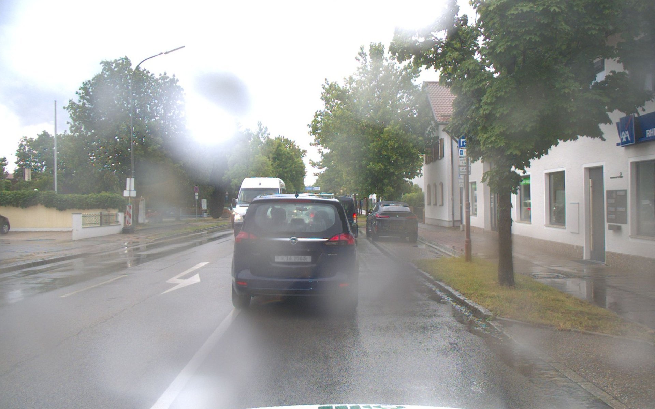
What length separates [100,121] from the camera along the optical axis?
120 ft

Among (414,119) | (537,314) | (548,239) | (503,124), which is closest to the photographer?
(537,314)

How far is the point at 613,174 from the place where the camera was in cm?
1332

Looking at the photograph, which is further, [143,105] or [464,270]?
[143,105]

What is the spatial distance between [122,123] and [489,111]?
3219 cm

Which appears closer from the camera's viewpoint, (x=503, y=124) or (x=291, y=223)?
(x=291, y=223)

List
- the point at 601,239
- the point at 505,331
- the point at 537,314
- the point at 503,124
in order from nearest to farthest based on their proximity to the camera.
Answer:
the point at 505,331
the point at 537,314
the point at 503,124
the point at 601,239

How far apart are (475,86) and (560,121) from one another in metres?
1.46

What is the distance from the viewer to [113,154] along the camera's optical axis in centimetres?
3489

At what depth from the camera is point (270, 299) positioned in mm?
7079

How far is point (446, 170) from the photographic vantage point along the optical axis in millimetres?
34430

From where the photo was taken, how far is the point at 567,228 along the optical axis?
16.1m

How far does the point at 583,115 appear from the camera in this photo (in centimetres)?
840

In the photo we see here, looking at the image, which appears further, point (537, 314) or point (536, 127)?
point (536, 127)

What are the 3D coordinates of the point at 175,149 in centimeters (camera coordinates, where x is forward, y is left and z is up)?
(3715, 1059, 336)

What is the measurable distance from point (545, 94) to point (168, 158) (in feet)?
102

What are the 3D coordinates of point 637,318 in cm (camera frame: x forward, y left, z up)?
(729, -403, -148)

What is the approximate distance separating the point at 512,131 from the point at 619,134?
6034mm

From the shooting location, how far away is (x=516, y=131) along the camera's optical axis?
8518 mm

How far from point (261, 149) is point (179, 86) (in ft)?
71.5

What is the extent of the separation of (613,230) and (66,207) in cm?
2722

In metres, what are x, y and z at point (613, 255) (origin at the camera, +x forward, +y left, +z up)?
(13.33, -6.79, -1.26)

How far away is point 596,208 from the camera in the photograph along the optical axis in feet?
47.7
